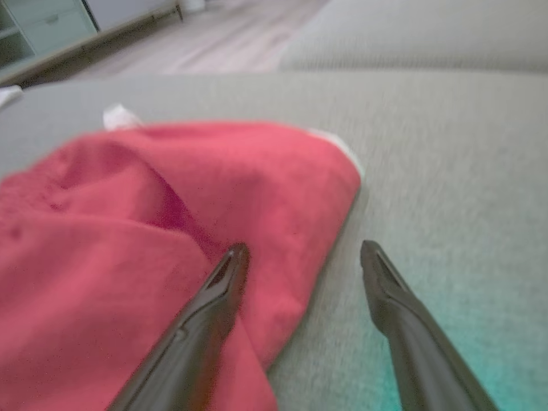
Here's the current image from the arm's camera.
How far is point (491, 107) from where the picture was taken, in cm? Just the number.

18.2

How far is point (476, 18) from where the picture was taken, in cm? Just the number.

40.9

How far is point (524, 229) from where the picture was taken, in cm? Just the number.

10.9

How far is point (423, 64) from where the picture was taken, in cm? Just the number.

40.4

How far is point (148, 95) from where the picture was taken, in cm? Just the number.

30.7

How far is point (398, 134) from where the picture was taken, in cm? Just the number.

17.2

